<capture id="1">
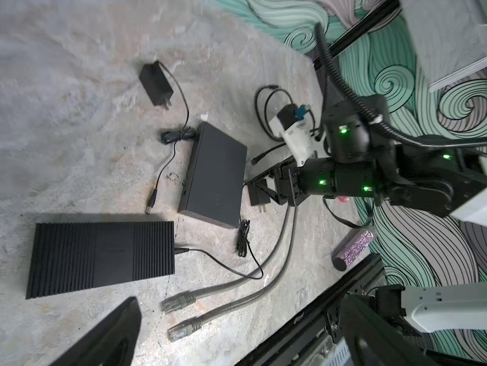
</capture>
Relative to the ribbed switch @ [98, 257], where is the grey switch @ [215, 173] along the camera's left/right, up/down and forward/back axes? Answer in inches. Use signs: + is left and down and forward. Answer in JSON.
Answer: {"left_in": -4.4, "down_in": -3.6, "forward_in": 5.0}
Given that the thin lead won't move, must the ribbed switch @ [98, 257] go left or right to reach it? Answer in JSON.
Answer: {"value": "right"}
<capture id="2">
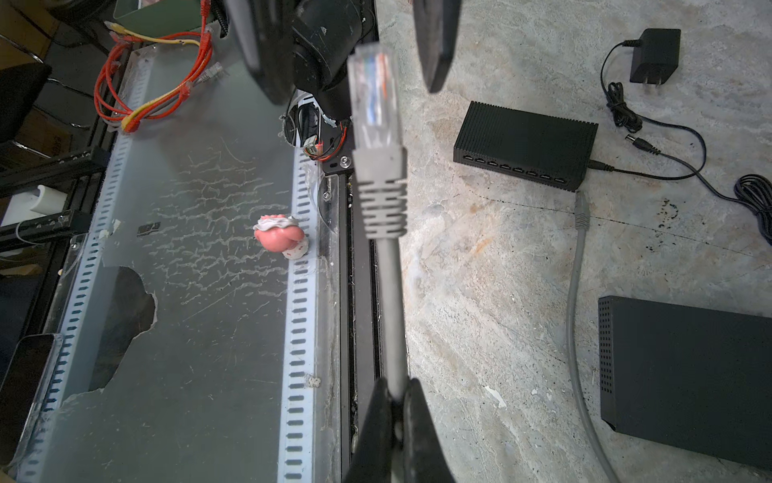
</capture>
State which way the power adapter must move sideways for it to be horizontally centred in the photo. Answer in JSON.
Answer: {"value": "left"}
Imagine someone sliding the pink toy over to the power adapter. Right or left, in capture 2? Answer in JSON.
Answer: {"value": "right"}
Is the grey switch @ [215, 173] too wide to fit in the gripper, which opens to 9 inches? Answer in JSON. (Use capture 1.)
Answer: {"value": false}
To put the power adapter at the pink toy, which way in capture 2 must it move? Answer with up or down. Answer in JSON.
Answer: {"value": "down"}
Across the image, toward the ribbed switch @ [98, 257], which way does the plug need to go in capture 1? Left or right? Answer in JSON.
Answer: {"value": "left"}
